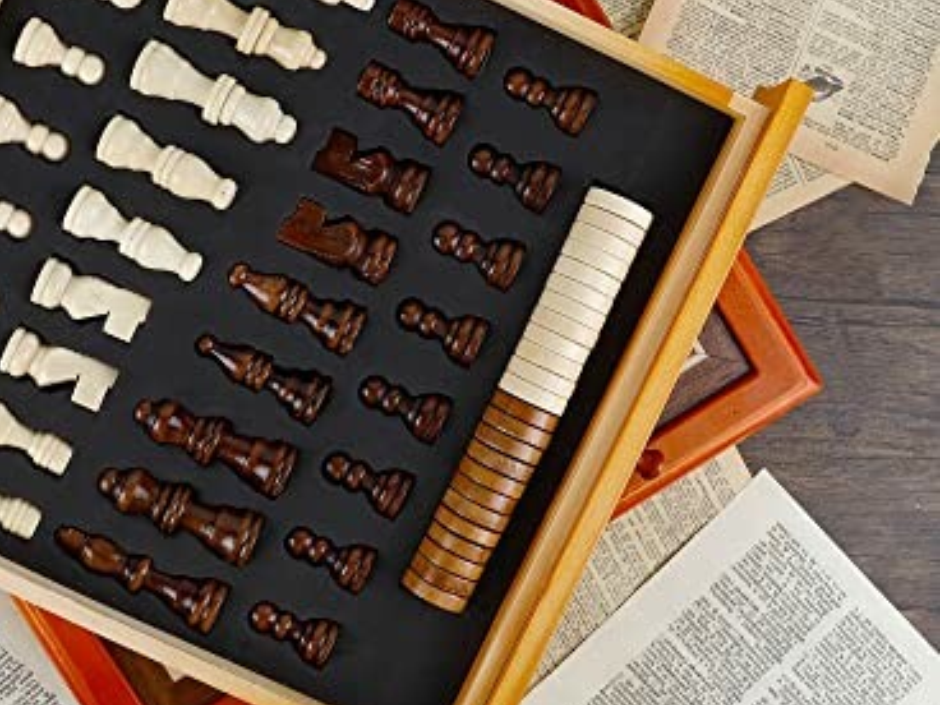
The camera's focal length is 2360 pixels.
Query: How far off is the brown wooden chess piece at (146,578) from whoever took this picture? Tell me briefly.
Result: 38.2 inches.
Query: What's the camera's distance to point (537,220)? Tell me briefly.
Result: Roughly 38.5 inches from the viewpoint.
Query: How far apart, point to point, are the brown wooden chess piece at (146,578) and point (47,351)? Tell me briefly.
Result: ~4.0 inches
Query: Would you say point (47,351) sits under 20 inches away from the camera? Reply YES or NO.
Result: NO
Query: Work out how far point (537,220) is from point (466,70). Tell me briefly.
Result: Around 2.7 inches, point to point.
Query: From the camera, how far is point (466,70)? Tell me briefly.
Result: About 38.4 inches.
